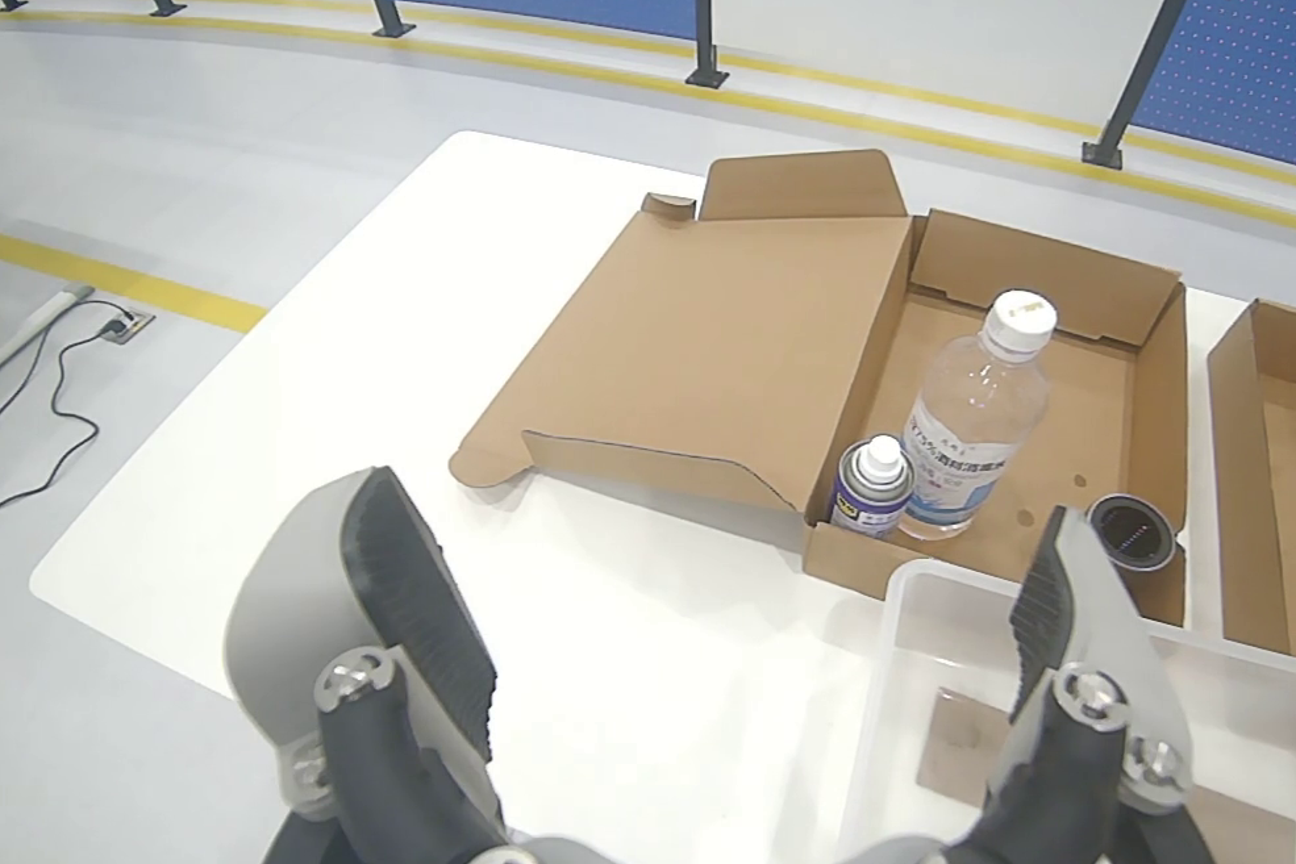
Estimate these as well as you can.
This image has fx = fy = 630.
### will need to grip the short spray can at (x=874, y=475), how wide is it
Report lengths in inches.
1.6

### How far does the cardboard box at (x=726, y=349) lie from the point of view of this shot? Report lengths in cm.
47.2

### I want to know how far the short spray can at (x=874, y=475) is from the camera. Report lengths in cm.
33.9

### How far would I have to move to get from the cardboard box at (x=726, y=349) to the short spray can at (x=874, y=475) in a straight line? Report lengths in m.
0.181

